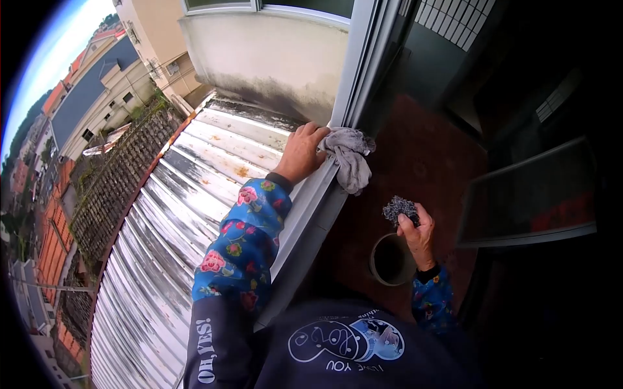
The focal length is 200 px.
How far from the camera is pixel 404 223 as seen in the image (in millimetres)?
333

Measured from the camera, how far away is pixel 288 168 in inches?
13.88

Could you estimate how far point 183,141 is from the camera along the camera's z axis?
6.391 feet

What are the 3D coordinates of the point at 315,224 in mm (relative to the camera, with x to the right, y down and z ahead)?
(26, 57, 465)

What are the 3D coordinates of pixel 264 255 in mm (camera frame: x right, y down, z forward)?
(-62, 87, 301)

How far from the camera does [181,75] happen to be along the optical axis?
11.132 feet

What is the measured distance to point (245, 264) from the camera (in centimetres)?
27.5

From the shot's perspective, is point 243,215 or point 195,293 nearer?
point 195,293

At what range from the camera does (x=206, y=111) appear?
207.4 cm

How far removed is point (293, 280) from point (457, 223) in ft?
5.124

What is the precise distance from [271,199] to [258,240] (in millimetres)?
67

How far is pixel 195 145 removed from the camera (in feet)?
6.256

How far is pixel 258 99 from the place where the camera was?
1.747 m

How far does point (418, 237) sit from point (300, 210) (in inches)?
10.53

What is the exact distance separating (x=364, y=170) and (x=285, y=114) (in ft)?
5.359

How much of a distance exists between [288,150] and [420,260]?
335mm

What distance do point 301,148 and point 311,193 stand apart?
0.147 m

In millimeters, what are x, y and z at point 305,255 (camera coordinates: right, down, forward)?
(4, 129, 460)

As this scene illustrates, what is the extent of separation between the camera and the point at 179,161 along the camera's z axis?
185.9cm
